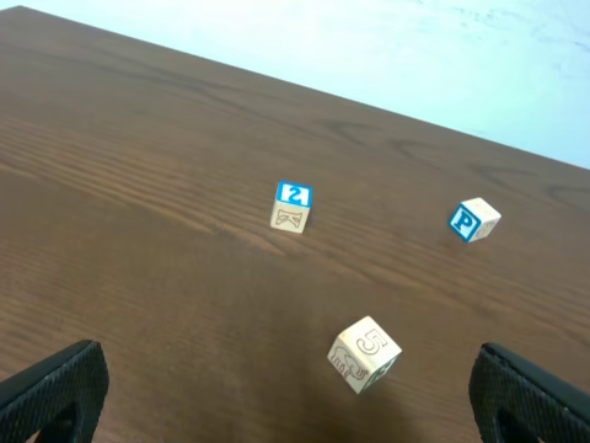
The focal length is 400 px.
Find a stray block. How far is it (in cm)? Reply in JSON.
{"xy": [295, 195], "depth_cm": 33.5}
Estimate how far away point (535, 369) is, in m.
0.078
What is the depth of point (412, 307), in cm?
31.3
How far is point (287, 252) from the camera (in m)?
0.329
